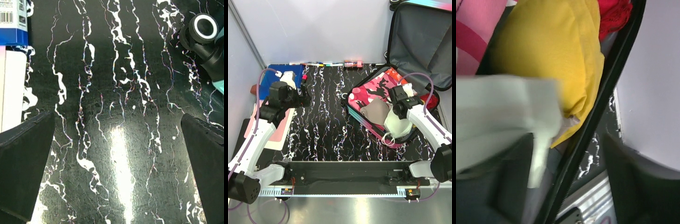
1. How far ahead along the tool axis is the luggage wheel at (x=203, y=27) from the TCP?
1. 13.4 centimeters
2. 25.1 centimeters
2. 25.1 centimeters
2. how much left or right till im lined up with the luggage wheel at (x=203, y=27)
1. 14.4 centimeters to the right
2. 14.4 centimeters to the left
1. 14.4 centimeters to the right
